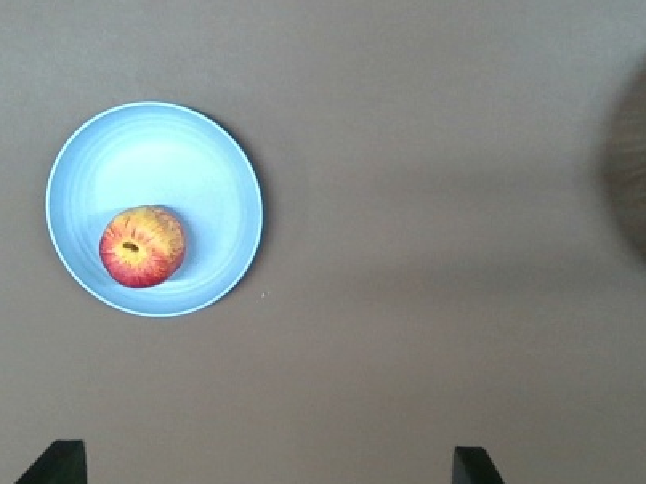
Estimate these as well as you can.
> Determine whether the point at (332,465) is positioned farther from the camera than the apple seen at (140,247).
Yes
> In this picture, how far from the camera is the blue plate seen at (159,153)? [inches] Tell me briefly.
About 22.7 inches from the camera.
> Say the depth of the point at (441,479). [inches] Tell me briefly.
The depth is 25.6 inches.
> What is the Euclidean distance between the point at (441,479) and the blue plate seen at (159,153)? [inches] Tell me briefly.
17.3 inches or so.
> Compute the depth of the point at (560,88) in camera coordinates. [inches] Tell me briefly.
Approximately 22.7 inches.
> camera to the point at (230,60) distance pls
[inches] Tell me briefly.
Depth: 22.3 inches.
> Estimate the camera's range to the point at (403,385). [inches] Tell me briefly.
It's roughly 24.8 inches from the lens.
